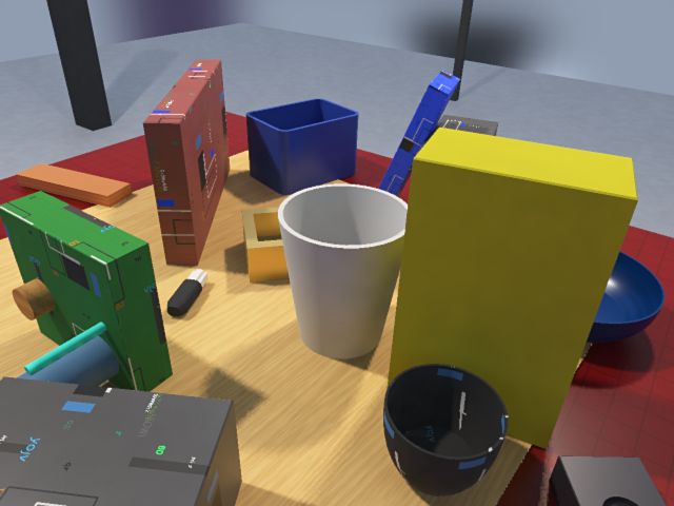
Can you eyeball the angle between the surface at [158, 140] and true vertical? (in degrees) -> ~0°
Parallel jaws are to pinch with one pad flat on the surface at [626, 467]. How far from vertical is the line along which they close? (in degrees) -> ~0°
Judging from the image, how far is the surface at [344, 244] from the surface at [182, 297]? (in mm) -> ~124 mm
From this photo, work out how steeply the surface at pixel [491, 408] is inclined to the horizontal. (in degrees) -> ~86°
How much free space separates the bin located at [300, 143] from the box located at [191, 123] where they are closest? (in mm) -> ~24 mm
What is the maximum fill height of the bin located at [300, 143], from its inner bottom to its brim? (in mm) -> ~67 mm
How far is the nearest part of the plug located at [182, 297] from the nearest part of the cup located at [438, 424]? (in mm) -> ~174 mm
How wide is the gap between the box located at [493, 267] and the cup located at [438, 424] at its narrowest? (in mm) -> ~5 mm
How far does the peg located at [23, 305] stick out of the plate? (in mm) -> ~13 mm
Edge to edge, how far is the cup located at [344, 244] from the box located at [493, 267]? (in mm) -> ~8 mm
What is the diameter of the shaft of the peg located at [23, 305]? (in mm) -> ~22 mm
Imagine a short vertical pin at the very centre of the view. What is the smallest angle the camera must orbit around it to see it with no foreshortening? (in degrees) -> ~32°
